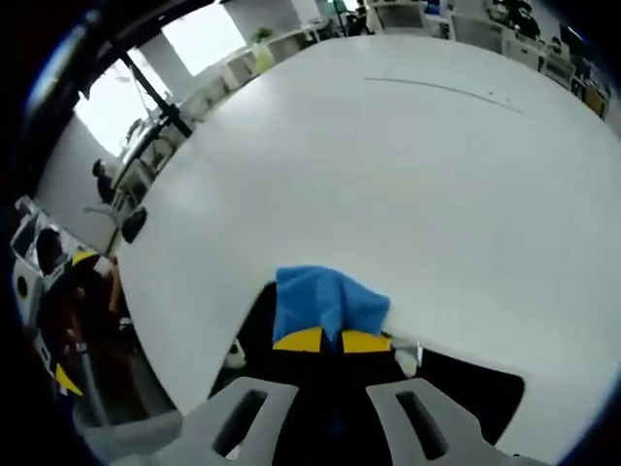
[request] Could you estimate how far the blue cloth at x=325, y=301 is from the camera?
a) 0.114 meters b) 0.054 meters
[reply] a
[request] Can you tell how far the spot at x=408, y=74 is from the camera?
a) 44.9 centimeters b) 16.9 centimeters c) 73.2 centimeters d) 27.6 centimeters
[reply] d
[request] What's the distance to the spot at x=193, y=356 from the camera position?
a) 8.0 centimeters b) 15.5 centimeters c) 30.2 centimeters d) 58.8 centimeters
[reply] b
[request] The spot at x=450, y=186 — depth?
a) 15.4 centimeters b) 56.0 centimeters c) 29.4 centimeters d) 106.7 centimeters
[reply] a
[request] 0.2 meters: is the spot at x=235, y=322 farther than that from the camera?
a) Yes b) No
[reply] b
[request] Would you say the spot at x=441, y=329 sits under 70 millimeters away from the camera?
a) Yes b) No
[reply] b
